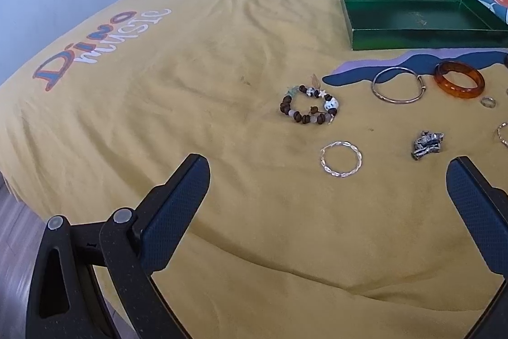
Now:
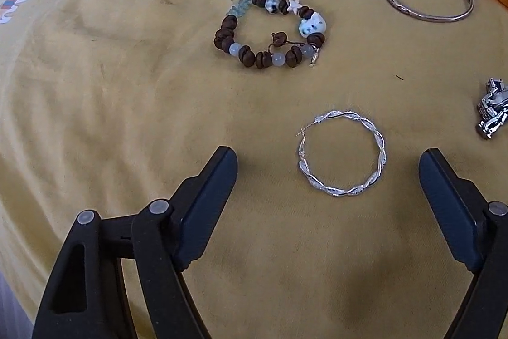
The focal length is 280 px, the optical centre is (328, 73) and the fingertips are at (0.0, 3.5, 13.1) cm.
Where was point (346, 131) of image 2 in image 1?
[343, 150]
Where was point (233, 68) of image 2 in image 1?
[289, 122]
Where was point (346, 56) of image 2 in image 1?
[347, 119]
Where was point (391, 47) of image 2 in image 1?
[370, 116]
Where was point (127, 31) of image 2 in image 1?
[221, 96]
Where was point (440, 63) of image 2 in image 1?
[395, 124]
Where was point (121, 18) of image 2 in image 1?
[215, 87]
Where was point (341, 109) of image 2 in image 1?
[341, 141]
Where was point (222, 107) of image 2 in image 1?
[282, 138]
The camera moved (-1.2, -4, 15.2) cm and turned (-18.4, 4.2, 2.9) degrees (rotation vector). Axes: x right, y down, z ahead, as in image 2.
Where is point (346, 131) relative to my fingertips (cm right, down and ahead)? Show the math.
In image 1: (343, 150)
Lens distortion: small
Without the rotation = (343, 150) rotated by (18.4, -4.2, -2.9) degrees = (324, 58)
Shift in y = 58 - 131 = -73 px
Pixels from centre = 58 - 73 = -15 px
Depth = (focal length · move down - pixels from centre · move ahead) / shift = (280 · (-4) - (-15) · 15.2) / (-73) = (-1120 - (-228)) / (-73) = -892 / (-73) = 12.2 cm
Right of the camera = (x - centre x) · depth / focal length = (346 - 328) · 12.2 / 280 = 0.8 cm
Down from the camera = (y - centre y) · depth / focal length = (131 - 73) · 12.2 / 280 = 2.5 cm
From the fingertips = (right, down, depth) - fingertips = (0.8, 2.5, 12.2) - (0.0, 3.5, 13.1) = (0.8, -1.0, -0.9) cm
Between the fingers? maybe
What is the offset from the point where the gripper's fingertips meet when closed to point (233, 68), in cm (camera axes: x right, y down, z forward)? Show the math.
In image 1: (289, 122)
Lens distortion: too large to triangulate
Estimated depth ≈ 15.1 cm
Right of the camera ≈ -5.3 cm
Down from the camera ≈ -0.3 cm
From the fingertips = (right, down, depth) - fingertips = (-5.3, -0.3, 15.1) - (0.0, 3.5, 13.1) = (-5.3, -3.8, 2.0) cm
Between the fingers? no
